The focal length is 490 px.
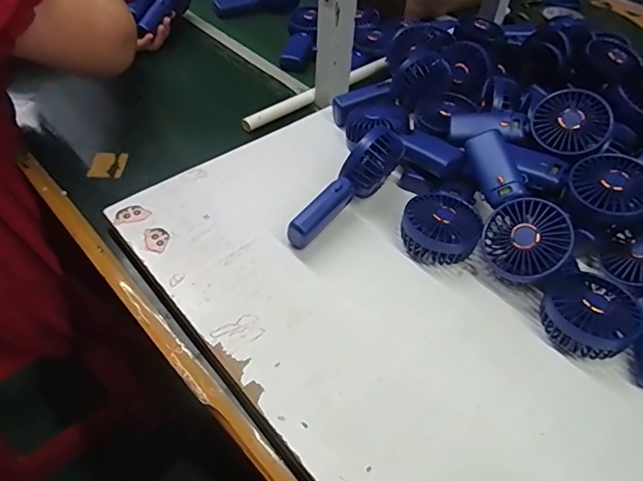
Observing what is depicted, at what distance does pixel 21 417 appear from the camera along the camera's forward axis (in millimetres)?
1157

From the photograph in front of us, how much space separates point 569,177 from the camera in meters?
0.54

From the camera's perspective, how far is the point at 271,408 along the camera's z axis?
430 millimetres

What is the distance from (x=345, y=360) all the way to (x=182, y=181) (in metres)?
0.32

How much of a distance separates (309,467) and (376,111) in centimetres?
45.2

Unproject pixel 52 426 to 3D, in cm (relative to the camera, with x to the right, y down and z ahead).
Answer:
(-62.6, 43.3, 113.7)

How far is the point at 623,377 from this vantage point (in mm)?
470

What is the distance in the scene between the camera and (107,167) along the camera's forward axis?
674 mm

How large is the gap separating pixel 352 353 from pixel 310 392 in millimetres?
56

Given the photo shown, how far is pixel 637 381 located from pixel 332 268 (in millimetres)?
317

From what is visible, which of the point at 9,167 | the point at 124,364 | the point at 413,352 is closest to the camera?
the point at 413,352

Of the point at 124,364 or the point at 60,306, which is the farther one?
the point at 124,364

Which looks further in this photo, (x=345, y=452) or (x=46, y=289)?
(x=46, y=289)

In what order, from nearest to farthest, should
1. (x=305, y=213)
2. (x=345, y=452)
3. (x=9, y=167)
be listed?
(x=345, y=452), (x=305, y=213), (x=9, y=167)

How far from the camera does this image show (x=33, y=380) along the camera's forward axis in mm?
1167

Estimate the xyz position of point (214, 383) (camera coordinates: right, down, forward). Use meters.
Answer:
(-0.102, 0.137, 0.467)

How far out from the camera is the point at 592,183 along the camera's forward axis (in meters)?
0.54

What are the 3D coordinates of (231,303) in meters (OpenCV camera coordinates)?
(-0.092, 0.065, 0.500)

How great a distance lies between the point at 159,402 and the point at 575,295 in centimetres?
100.7

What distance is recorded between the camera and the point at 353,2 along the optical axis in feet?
2.16

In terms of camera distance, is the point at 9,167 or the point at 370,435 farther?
the point at 9,167

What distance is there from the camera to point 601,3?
1.24m

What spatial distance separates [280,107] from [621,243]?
493 mm
